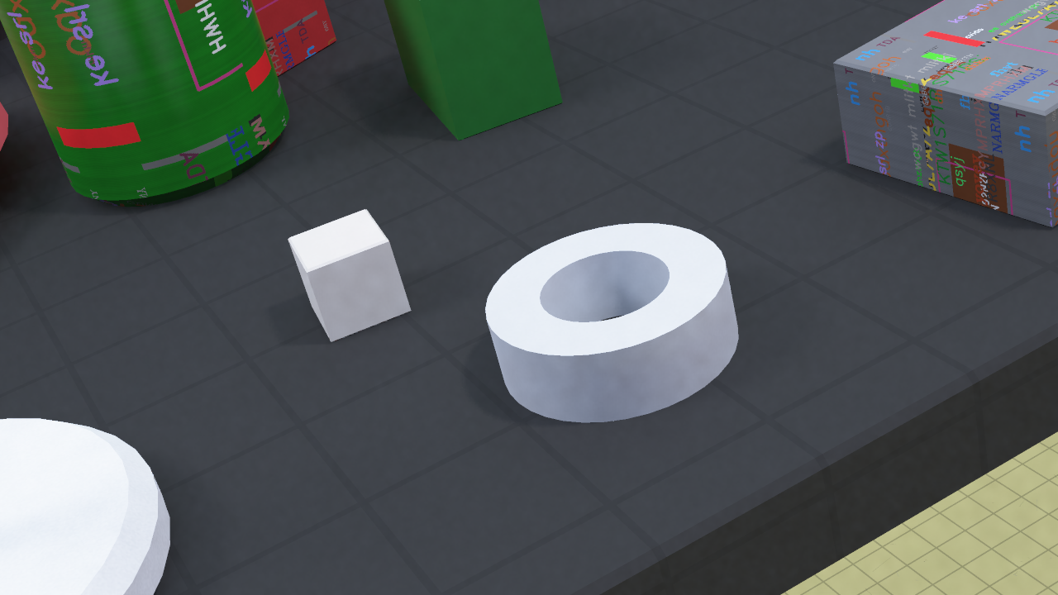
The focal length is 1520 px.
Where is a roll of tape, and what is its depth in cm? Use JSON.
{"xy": [623, 349], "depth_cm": 34.1}
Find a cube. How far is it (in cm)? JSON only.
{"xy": [350, 274], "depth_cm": 40.4}
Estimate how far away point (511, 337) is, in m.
0.35
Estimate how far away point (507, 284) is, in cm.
37.7
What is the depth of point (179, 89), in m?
0.50
